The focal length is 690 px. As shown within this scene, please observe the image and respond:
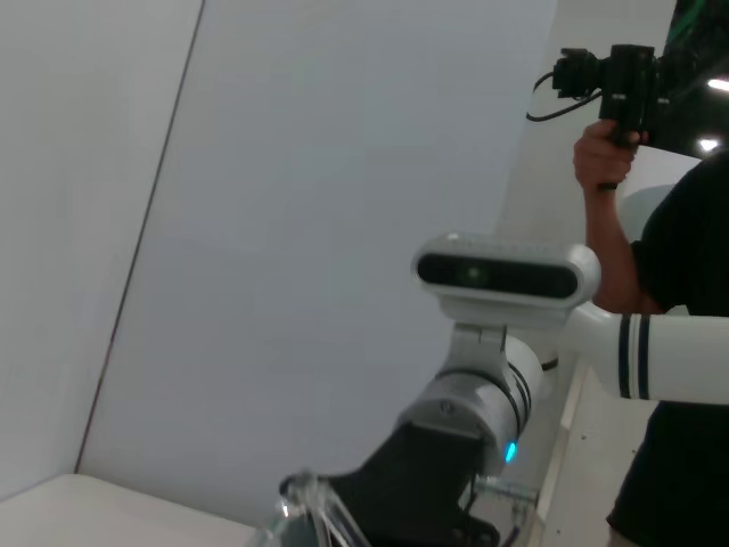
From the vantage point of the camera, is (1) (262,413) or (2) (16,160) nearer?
(2) (16,160)

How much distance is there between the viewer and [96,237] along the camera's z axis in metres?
0.704

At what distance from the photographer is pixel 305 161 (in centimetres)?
78.9

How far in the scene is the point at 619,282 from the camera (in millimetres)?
970

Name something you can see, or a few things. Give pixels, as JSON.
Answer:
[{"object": "glasses", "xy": [299, 501]}]

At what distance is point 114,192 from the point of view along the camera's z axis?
0.718 metres

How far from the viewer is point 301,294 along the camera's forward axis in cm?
78.2

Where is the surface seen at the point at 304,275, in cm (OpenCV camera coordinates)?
(-5.9, -0.2, 78.3)

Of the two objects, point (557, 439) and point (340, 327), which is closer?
point (340, 327)

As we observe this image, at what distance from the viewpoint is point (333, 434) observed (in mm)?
773

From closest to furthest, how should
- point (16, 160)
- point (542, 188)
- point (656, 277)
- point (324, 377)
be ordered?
point (16, 160) → point (324, 377) → point (656, 277) → point (542, 188)

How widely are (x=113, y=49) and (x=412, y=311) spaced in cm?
40.2

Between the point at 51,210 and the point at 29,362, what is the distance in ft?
0.468

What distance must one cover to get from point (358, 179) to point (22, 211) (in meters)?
0.351

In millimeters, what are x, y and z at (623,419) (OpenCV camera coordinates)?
(632, 341, 1660)

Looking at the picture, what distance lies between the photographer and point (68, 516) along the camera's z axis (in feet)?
2.151

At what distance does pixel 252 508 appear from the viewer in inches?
30.36

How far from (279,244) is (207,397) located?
190 mm
